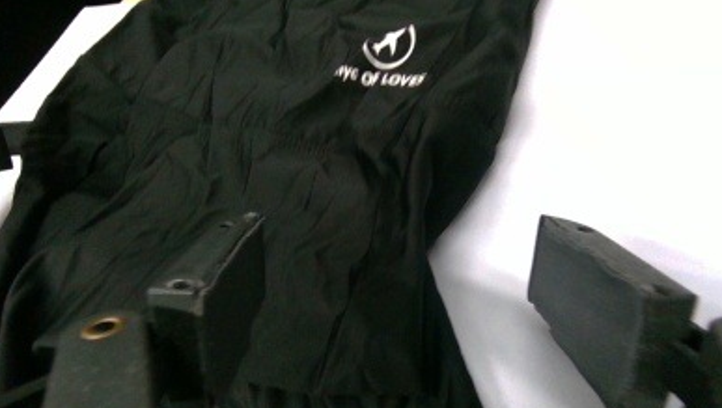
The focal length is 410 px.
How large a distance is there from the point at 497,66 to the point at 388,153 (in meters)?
0.053

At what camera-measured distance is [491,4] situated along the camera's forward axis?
171 mm

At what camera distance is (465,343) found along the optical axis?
12.1 centimetres

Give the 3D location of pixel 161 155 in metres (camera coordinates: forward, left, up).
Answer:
(0.230, 0.114, 0.028)

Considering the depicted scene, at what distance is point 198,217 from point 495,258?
138 millimetres

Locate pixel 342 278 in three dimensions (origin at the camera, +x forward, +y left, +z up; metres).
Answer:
(0.147, 0.007, -0.027)

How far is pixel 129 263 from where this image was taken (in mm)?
198

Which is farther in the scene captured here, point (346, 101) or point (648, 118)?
point (346, 101)

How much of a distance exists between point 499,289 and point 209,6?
295 millimetres

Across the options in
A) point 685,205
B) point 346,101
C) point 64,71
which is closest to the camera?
point 685,205

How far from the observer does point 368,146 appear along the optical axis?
16.5cm

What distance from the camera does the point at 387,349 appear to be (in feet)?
0.423

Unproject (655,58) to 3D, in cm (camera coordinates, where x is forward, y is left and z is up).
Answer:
(13.6, -9.9, 4.9)

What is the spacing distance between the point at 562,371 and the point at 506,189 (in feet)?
0.193

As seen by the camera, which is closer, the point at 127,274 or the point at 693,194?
the point at 693,194

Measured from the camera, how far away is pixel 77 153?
10.24 inches

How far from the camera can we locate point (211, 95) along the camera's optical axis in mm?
235

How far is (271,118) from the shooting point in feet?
0.652

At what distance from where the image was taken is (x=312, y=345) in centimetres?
14.0

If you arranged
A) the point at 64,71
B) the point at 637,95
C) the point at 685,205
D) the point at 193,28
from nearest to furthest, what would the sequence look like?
the point at 685,205 < the point at 637,95 < the point at 193,28 < the point at 64,71

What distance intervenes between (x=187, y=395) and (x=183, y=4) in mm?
325

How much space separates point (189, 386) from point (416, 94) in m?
0.135

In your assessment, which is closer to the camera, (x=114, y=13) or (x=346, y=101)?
(x=346, y=101)
